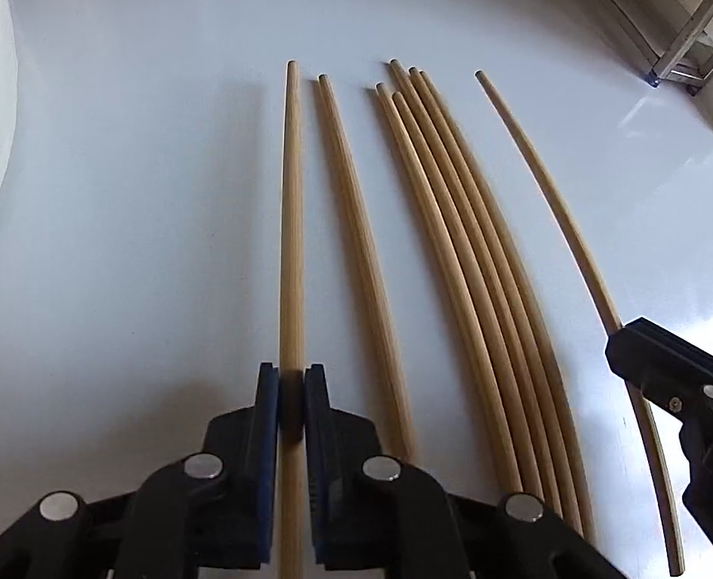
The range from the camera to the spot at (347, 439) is 3.6 inches.
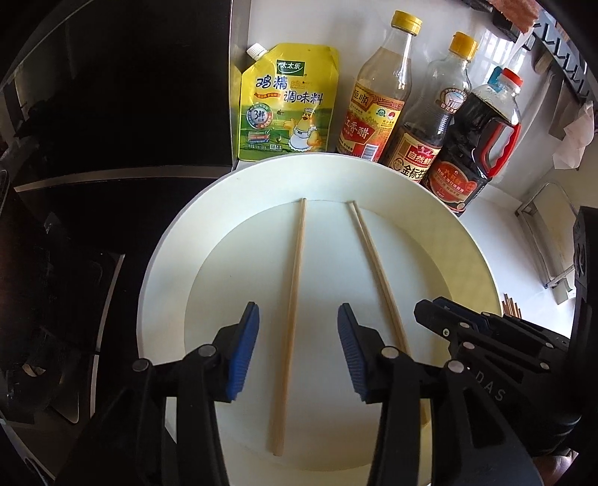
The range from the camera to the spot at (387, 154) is 11.1 inches.
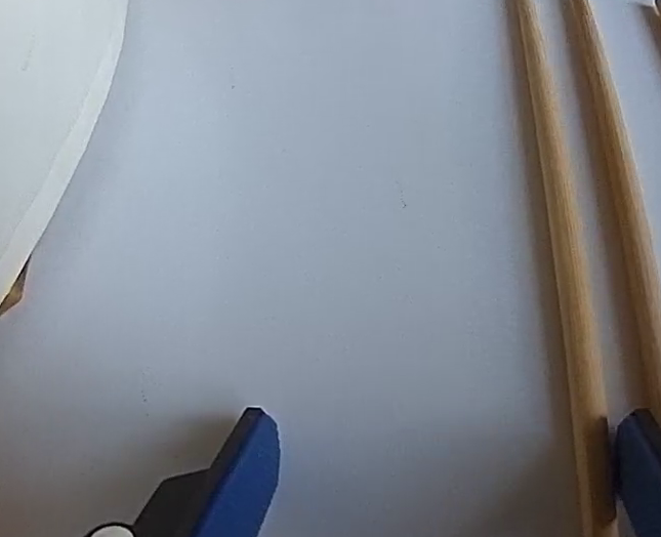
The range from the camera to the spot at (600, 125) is 5.7 inches.
